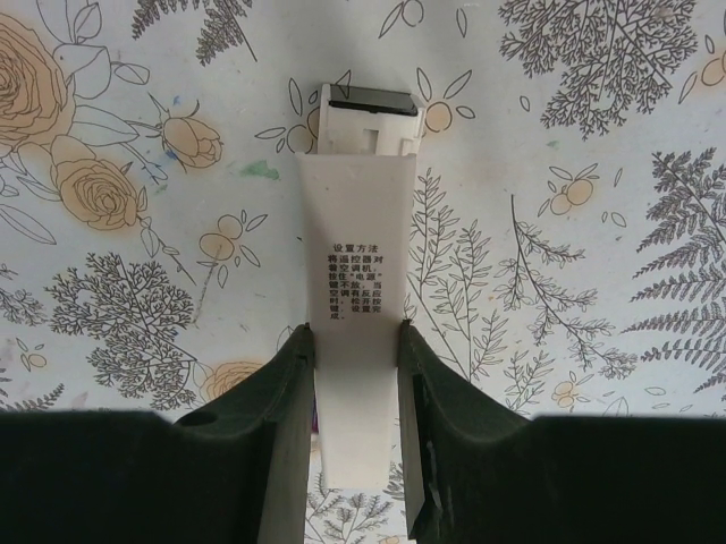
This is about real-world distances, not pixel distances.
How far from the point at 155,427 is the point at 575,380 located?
22.0 centimetres

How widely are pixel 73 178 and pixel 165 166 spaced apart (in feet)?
0.105

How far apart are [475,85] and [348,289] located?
77 mm

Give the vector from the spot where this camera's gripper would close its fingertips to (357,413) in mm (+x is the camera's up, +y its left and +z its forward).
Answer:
(-30, 1, 10)

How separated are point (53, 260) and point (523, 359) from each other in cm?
20.0

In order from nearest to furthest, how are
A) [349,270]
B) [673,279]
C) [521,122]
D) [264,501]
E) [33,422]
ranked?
[33,422] → [264,501] → [349,270] → [521,122] → [673,279]

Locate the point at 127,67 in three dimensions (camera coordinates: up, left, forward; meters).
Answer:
(0.063, 0.071, 0.132)

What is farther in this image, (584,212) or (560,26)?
(584,212)

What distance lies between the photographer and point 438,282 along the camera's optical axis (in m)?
0.180

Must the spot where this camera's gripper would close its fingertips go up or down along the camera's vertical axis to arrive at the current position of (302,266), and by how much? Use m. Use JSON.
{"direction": "up", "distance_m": 0.023}

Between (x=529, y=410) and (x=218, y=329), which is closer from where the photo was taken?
(x=218, y=329)

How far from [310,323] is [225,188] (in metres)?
0.058

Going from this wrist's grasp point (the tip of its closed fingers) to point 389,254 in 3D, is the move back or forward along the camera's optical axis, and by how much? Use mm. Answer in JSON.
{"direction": "back", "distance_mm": 31}

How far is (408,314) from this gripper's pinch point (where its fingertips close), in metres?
0.044

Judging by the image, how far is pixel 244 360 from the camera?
0.198 m

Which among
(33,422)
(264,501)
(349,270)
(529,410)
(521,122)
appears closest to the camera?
(33,422)

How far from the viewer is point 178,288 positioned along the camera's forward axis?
0.175 meters

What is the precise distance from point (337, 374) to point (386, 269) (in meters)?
0.045

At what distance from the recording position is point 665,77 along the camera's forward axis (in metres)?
0.142

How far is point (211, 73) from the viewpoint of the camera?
0.134 meters

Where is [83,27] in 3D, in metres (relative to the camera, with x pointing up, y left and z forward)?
(0.071, 0.080, 0.126)

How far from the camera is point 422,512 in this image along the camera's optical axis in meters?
0.076

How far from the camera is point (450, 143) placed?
0.491ft

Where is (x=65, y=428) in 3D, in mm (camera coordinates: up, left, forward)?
(-12, 23, 33)

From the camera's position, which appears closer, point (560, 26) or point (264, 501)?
point (264, 501)

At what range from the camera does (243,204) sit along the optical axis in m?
0.158

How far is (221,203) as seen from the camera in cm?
15.7
